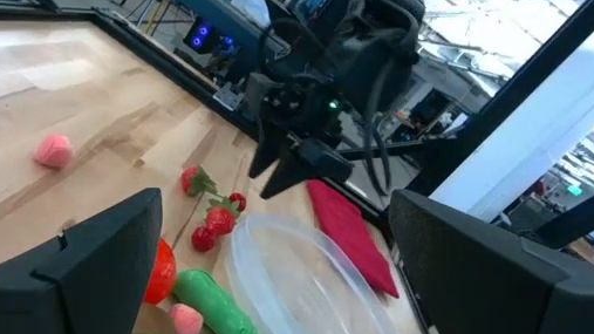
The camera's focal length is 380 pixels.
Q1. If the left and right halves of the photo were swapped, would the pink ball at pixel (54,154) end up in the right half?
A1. yes

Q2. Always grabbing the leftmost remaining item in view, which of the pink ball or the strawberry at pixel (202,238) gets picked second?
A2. the strawberry

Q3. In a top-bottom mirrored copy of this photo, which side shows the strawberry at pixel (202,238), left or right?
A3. left

